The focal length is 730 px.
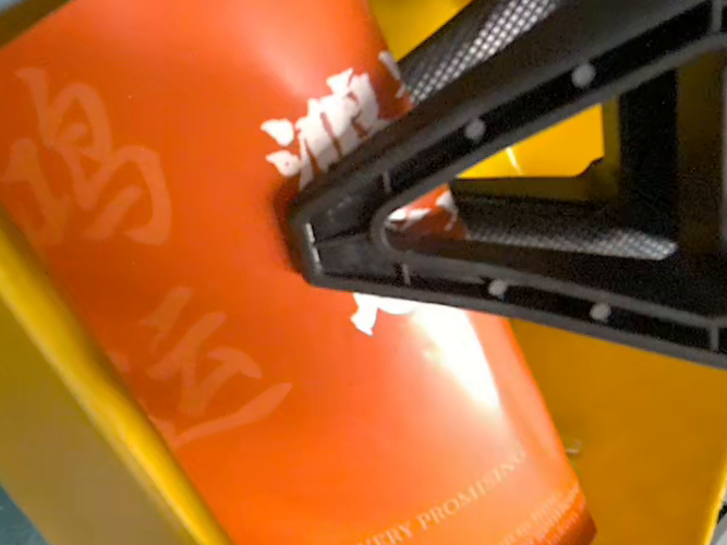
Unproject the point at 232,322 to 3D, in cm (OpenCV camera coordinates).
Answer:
(-2.1, 0.7, 11.0)

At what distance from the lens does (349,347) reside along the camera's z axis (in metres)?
0.12

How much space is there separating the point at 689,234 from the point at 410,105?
4.2cm

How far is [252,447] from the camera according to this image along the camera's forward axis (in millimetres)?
114

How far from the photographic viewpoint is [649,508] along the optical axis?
0.586 ft

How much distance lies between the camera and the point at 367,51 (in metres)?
0.11

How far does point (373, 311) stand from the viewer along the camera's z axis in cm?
11.5

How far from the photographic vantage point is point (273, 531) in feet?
0.39

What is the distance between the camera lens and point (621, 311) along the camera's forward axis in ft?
0.37

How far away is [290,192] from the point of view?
0.11 meters

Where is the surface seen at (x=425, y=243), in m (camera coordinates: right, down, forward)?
(0.008, -0.004, 0.110)

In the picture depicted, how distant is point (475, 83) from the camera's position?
0.10 meters

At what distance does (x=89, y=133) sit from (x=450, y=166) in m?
0.05

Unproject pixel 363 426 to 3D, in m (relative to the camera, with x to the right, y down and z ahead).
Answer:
(-0.001, 0.023, 0.119)
